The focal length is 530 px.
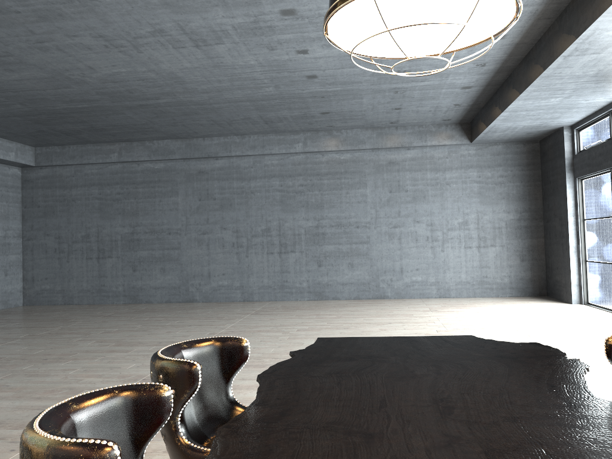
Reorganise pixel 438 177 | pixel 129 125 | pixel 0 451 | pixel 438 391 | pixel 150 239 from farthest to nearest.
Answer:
pixel 150 239
pixel 438 177
pixel 129 125
pixel 0 451
pixel 438 391

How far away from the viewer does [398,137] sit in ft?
43.6

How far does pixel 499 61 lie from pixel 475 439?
27.2 feet

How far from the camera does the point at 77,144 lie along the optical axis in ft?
46.9

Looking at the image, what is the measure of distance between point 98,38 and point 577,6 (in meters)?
6.09

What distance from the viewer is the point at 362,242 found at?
1350 cm

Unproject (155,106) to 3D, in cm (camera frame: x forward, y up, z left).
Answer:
(1073, 238, 305)

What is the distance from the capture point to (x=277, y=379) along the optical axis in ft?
7.19

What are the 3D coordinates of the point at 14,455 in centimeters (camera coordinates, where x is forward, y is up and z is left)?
(386, -169, 212)

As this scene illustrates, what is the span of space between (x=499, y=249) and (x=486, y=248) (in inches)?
12.9

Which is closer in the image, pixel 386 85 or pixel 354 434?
pixel 354 434

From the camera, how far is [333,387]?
2040 millimetres

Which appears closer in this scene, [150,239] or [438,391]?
[438,391]

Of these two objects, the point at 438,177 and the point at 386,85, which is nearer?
the point at 386,85

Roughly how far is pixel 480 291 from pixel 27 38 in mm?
10852

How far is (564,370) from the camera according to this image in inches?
85.9

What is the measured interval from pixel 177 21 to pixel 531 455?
6.61 metres

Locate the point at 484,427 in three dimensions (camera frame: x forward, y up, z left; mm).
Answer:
(1559, -599, -527)

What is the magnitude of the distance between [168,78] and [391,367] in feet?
25.6

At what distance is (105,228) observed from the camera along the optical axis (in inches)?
566

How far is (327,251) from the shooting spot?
13604mm

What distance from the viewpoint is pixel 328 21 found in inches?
65.1

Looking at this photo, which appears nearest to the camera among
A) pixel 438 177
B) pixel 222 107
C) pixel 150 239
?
pixel 222 107
